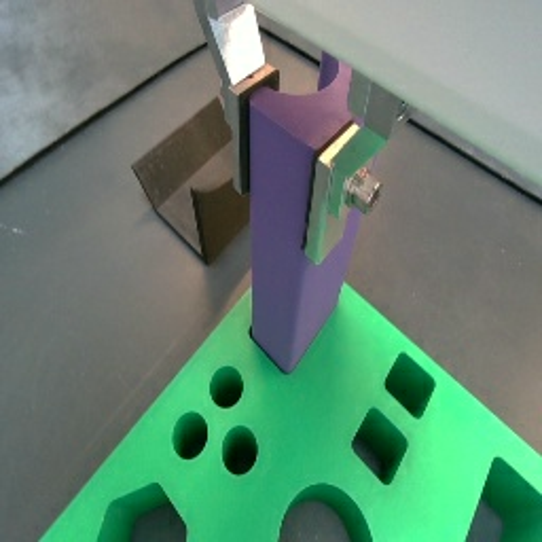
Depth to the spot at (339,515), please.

22.0 cm

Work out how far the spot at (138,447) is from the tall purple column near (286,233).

13.7 cm

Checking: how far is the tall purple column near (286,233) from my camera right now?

15.1 cm

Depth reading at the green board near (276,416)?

21.0 cm

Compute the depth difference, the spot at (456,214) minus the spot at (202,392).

13.8 cm

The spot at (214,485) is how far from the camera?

19.2 cm

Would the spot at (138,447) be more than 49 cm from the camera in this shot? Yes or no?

no

